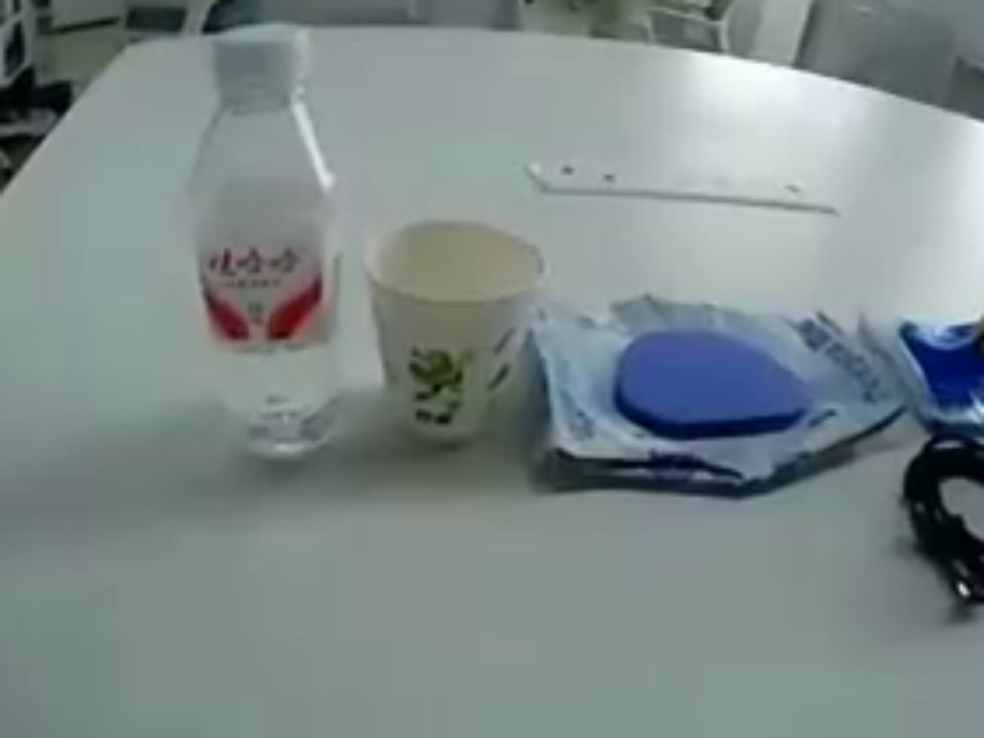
gripper opening for the paper cup:
0.063 m
the paper cup measured length:
0.095 m
